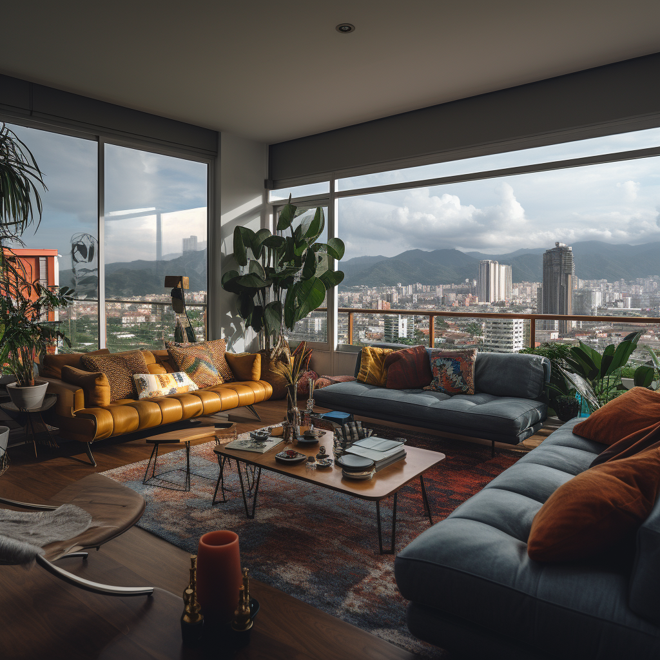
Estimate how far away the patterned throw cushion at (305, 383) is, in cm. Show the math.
Opposite edges: (313, 370), (298, 399)
Real size: about 38.2 cm
Size in the image = sqrt((313 - 298)^2 + (399 - 370)^2) = 33 px
Focal length: about 500 px
Distance from the camera = focal length * real size / size in the image = 500 * 38.2 / 33 = 578.8 cm
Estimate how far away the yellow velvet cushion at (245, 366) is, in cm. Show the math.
Opposite edges: (224, 356), (261, 356)
Real size: about 38.0 cm
Size in the image = 261 - 224 = 37 px
Distance from the camera = focal length * real size / size in the image = 500 * 38.0 / 37 = 513.5 cm
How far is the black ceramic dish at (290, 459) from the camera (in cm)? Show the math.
Opposite edges: (274, 457), (306, 457)
Real size: about 17.2 cm
Size in the image = 306 - 274 = 32 px
Distance from the camera = focal length * real size / size in the image = 500 * 17.2 / 32 = 268.8 cm
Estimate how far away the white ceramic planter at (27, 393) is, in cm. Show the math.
Opposite edges: (6, 387), (47, 385)
Real size: about 31.1 cm
Size in the image = sqrt((47 - 6)^2 + (387 - 385)^2) = 41 px
Distance from the camera = focal length * real size / size in the image = 500 * 31.1 / 41 = 379.3 cm
